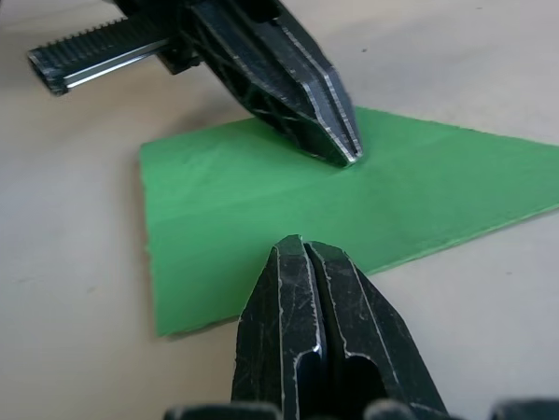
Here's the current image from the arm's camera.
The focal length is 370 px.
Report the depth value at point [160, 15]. Approximately 12 cm.
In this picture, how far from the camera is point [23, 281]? I'd estimate 11 cm.
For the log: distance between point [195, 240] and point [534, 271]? It's about 9 cm.
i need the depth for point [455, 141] 12 cm, roughly.
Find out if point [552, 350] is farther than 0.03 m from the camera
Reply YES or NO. YES.
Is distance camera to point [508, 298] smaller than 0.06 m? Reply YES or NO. NO.
